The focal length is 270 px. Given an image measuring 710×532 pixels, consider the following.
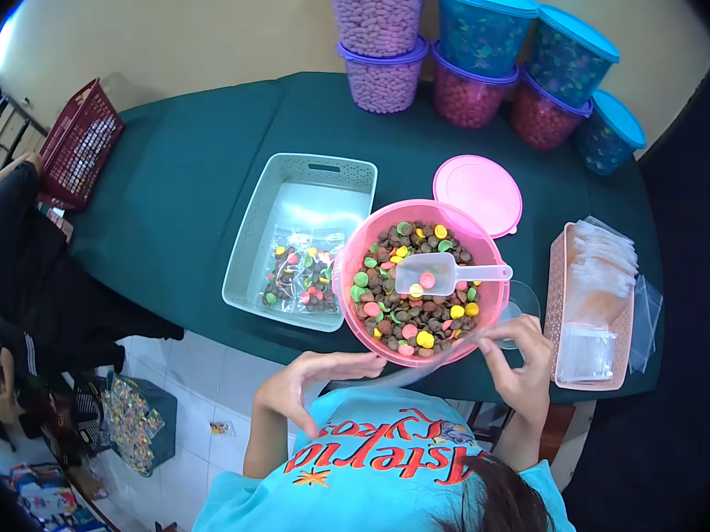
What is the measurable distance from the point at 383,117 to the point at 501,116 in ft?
1.08

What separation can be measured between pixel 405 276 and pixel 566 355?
352 mm

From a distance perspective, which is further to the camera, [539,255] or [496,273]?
[539,255]

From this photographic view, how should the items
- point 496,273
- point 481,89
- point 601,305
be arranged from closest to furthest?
point 496,273 → point 601,305 → point 481,89

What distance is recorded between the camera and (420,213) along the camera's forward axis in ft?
1.32

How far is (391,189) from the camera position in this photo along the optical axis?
54.5 cm

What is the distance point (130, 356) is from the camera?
127.8cm

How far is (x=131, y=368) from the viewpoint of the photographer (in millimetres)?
1274

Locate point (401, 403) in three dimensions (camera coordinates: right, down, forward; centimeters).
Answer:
(6.3, 18.8, 33.5)

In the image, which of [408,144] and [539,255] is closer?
[539,255]

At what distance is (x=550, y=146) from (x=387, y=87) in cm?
44.1

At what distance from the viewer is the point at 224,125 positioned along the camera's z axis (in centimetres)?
67.1

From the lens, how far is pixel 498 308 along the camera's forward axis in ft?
0.96

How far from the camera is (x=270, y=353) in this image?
0.49 meters

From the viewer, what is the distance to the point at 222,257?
21.53 inches

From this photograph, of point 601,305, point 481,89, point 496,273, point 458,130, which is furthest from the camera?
point 458,130

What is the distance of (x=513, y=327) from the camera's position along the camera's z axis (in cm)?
20.3

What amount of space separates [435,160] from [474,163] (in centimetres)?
9.0

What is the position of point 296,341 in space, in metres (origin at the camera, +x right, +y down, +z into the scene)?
(-0.110, 0.143, 0.495)

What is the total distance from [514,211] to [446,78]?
0.33 metres

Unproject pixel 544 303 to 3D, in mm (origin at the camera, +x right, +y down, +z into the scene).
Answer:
(378, 77, 446)

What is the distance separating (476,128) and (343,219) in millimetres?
418

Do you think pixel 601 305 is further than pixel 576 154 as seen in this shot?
No
